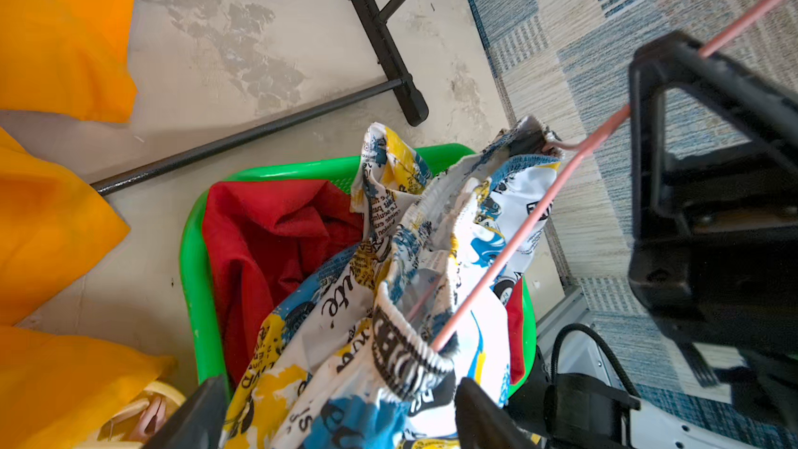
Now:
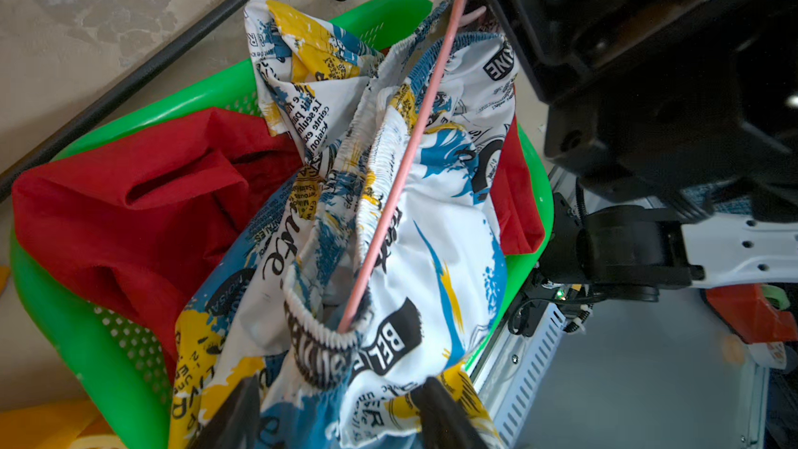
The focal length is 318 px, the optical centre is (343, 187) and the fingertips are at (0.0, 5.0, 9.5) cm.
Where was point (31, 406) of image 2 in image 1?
[113, 343]
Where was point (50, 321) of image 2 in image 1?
[189, 286]
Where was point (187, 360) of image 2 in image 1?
[265, 349]
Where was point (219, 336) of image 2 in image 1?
[282, 343]
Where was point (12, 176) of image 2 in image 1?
[163, 165]
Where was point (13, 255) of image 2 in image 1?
[186, 230]
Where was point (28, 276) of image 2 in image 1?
[189, 249]
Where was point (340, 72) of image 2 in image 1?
[414, 188]
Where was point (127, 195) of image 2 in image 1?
[276, 222]
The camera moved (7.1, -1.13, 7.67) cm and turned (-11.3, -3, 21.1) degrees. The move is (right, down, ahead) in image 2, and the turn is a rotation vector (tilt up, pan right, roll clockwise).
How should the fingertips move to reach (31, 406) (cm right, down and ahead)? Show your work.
Match in image 1: (113, 343)
Lens distortion: small
Without the rotation = (113, 343) rotated by (11.3, 3, -21.1) degrees = (208, 328)
Shift in x = 208 - 31 = 177 px
Pixels from centre = 208 - 343 = -135 px
Depth = (focal length × move right - pixels from centre × move ahead) / shift = (318 × 7.1 - (-135) × 7.67) / 177 = (2257.8 - (-1035.45)) / 177 = 3293.25 / 177 = 18.6 cm
Right of the camera ≈ -18.3 cm
Down from the camera ≈ 12.1 cm
Offset = (right, down, depth) - fingertips = (-18.3, 12.1, 18.6) - (0.0, 5.0, 9.5) = (-18.3, 7.1, 9.1) cm
Would the fingertips close on that exact spot? no
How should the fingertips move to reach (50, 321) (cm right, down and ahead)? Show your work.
Match in image 1: (189, 286)
Lens distortion: small
Without the rotation = (189, 286) rotated by (11.3, 3, -21.1) degrees = (248, 262)
Shift in x = 248 - 50 = 198 px
Pixels from centre = 248 - 343 = -95 px
Depth = (focal length × move right - pixels from centre × move ahead) / shift = (318 × 7.1 - (-95) × 7.67) / 198 = (2257.8 - (-728.65)) / 198 = 2986.45 / 198 = 15.1 cm
Right of the camera ≈ -13.9 cm
Down from the camera ≈ 6.0 cm
Offset = (right, down, depth) - fingertips = (-13.9, 6.0, 15.1) - (0.0, 5.0, 9.5) = (-13.9, 1.0, 5.6) cm
Would the fingertips close on that exact spot? no
